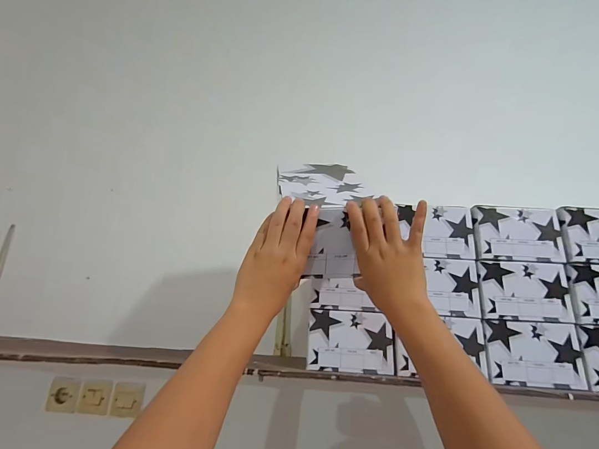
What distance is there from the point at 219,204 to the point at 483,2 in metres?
1.493

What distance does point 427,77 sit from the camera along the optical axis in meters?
1.679

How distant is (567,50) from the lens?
1339 millimetres

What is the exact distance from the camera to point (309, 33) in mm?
1460

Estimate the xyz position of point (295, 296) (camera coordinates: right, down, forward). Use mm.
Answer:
(-11, 192, 838)

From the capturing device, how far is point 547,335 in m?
0.524

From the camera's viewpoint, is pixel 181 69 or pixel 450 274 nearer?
pixel 450 274

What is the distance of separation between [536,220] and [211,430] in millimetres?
627

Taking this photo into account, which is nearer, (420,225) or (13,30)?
(420,225)

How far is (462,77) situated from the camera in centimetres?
162.3

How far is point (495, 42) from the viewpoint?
1477mm

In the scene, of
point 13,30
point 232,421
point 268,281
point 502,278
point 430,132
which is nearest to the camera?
point 268,281

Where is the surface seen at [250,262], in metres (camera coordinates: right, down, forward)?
(-0.055, 0.043, 0.357)

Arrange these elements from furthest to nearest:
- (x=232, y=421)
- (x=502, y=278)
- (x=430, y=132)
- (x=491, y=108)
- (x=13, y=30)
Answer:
(x=430, y=132)
(x=491, y=108)
(x=13, y=30)
(x=232, y=421)
(x=502, y=278)

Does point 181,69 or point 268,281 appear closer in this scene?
point 268,281

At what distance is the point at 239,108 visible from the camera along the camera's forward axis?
143.5cm

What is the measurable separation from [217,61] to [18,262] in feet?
3.475

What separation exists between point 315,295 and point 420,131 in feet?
5.250

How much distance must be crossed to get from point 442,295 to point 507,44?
4.925 feet

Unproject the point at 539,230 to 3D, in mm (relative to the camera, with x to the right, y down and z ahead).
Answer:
(435, 12, 567)

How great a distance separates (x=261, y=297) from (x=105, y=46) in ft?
5.510

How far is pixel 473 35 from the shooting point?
150.9 centimetres

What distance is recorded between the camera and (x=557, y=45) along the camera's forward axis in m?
1.353
